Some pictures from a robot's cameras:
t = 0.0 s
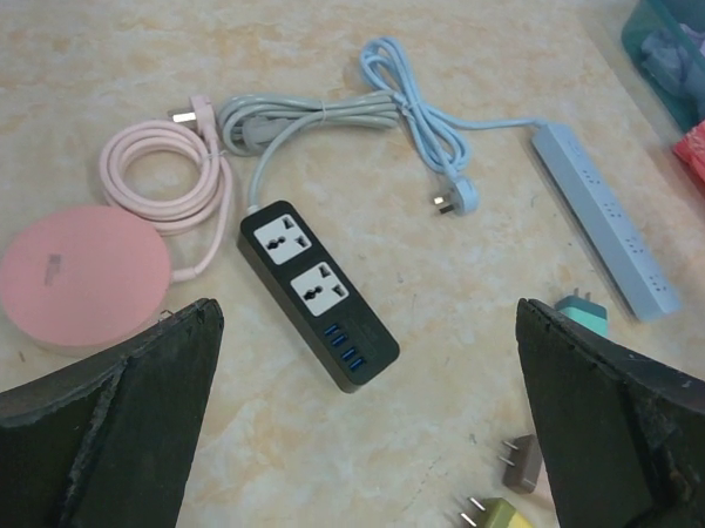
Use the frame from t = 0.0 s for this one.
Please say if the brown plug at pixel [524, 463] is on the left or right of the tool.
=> right
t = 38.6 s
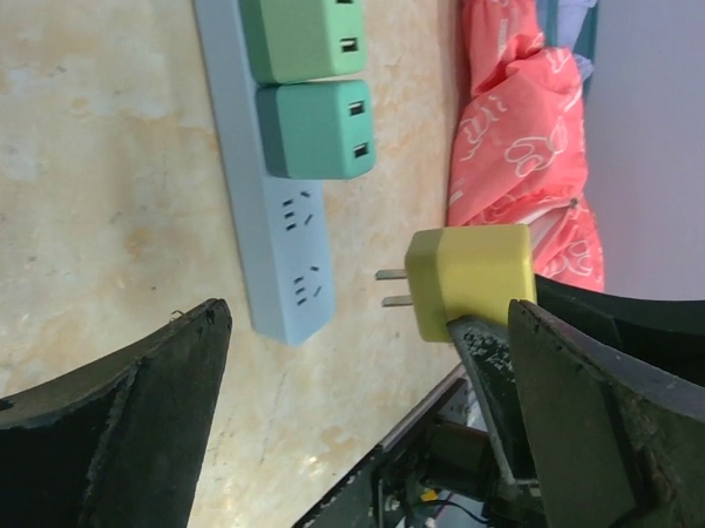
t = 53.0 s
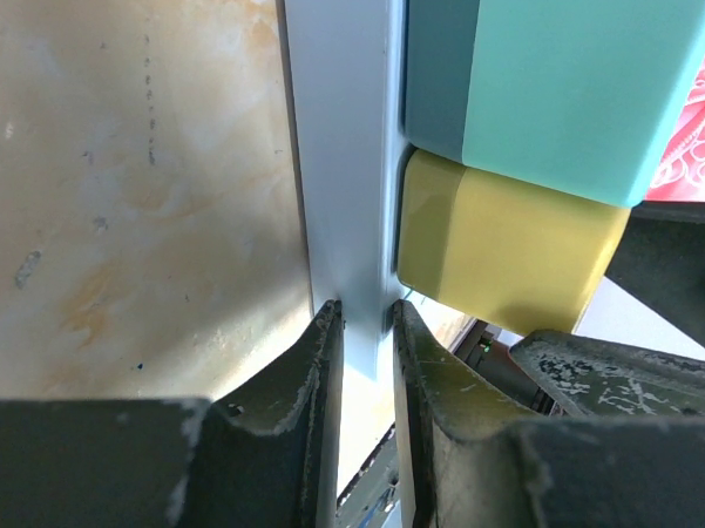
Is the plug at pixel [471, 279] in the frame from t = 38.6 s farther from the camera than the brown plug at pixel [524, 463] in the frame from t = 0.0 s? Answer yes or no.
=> No
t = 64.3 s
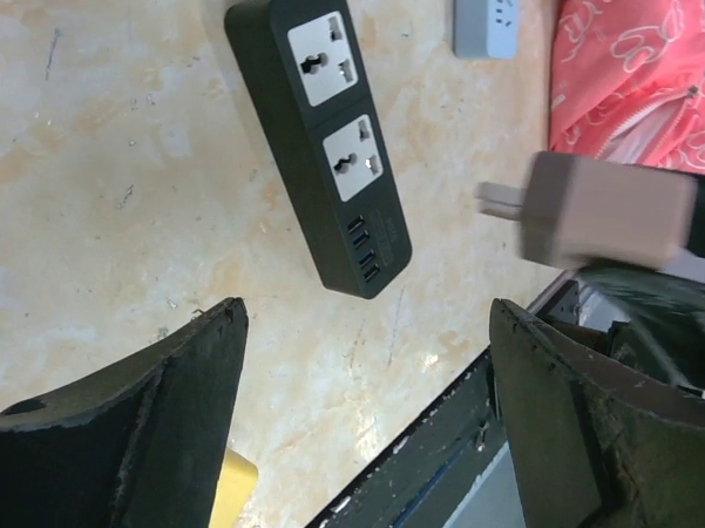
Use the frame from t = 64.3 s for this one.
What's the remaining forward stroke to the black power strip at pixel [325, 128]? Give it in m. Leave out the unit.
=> 0.113
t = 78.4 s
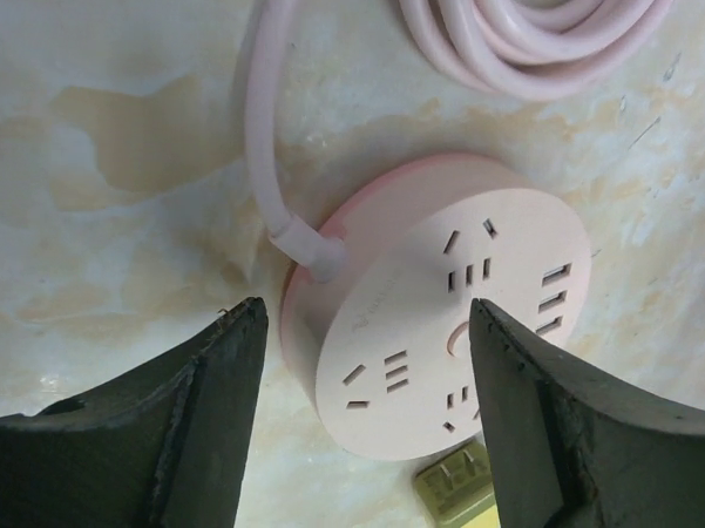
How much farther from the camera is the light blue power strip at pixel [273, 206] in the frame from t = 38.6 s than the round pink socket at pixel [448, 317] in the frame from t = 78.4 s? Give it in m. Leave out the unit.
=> 0.088
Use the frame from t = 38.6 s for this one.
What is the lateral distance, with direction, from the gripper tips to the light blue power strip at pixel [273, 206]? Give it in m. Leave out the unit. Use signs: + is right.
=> -0.045
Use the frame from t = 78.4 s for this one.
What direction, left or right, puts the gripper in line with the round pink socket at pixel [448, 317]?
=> right
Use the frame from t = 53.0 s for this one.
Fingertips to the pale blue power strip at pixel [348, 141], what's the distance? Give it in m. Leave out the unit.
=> 0.058
